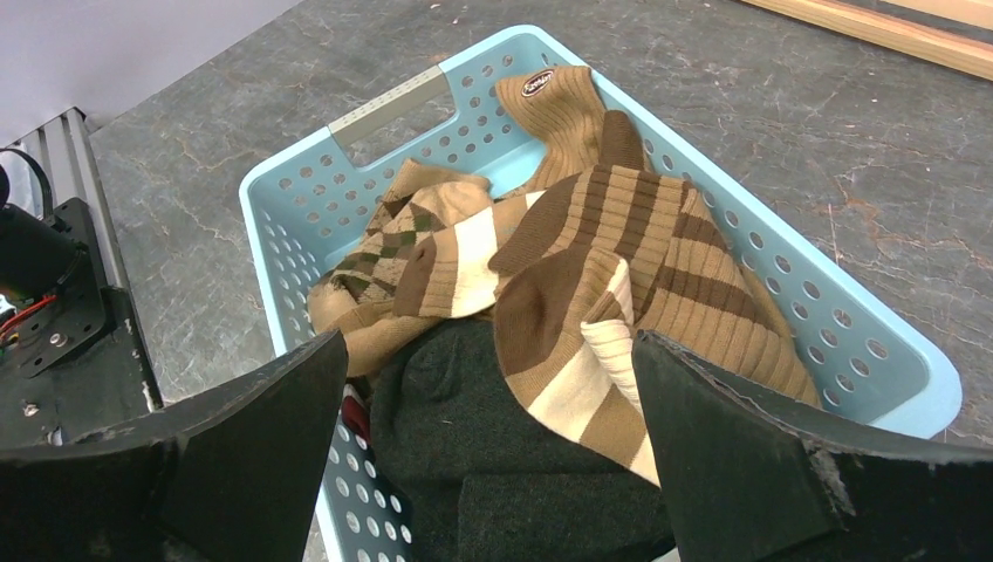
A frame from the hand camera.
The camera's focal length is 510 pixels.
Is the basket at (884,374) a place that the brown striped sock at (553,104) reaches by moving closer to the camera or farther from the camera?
closer
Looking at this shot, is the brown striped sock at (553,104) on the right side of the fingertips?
yes
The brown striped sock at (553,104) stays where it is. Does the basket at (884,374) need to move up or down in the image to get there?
up
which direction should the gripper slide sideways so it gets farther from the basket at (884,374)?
left
